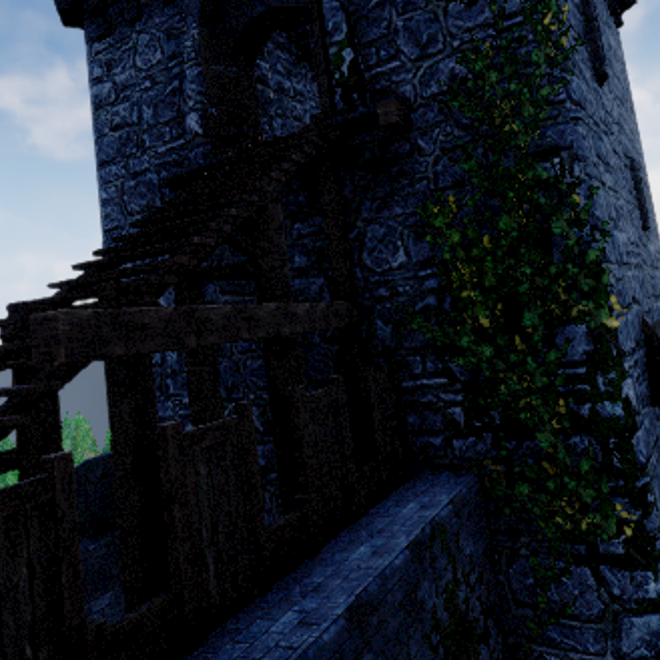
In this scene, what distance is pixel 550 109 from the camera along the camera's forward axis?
8526 mm

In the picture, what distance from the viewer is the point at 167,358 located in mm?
12730

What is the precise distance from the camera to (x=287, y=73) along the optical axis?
1711 centimetres

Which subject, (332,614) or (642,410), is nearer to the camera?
(332,614)

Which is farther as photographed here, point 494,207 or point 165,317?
point 494,207

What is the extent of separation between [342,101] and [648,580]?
7.96 m

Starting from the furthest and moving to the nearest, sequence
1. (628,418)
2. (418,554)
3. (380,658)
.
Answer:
(628,418) → (418,554) → (380,658)

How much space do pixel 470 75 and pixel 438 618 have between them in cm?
709

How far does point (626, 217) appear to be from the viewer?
36.9 feet

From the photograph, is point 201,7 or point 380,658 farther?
point 201,7

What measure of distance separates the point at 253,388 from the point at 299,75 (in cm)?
1027

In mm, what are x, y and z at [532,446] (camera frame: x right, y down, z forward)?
(2779, 1527, 9098)

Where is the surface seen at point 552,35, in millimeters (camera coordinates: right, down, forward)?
(3119, -4154, 8514)

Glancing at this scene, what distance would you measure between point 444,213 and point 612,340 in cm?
284

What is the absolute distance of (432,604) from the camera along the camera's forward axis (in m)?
7.25

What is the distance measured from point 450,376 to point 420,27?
5.35 m

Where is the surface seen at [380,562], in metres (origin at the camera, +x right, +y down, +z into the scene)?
(0.48, 2.19, 6.56)

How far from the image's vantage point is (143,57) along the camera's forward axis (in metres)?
12.6

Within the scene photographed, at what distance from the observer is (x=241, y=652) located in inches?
202

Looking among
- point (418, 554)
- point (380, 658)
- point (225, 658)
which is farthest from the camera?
point (418, 554)

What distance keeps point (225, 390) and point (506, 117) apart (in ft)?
22.3

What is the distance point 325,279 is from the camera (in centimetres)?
1066

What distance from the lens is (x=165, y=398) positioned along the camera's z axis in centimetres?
1282
